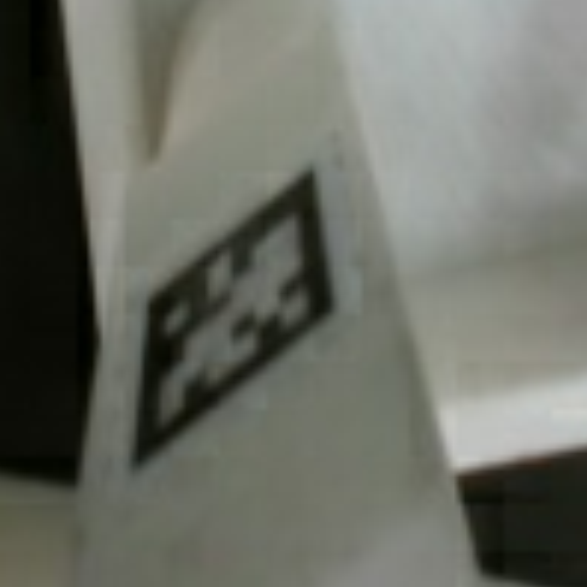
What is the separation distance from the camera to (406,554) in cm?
6.4

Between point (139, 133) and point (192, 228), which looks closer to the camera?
point (192, 228)

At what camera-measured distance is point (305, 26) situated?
150 mm

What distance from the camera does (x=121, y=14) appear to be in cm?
14.5

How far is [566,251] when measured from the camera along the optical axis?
6.66 inches

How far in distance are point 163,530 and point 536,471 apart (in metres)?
0.118

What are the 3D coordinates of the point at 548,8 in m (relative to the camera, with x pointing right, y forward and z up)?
(0.043, 0.158, 0.027)

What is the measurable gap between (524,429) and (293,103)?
69 mm

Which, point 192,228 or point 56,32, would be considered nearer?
point 192,228

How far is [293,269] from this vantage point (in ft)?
0.298

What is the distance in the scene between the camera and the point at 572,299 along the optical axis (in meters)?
0.170

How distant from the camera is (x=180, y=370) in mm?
90

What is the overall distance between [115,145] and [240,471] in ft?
0.236

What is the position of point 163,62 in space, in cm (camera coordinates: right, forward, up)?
(-2.2, 15.4, 2.2)

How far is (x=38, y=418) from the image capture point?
17.0cm

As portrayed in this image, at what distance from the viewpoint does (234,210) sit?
0.343 ft

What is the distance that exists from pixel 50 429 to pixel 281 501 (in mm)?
108

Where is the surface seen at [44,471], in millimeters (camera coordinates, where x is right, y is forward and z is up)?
(-45, 172, -18)

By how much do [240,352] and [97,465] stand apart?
0.014 meters

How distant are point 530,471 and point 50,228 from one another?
92 mm
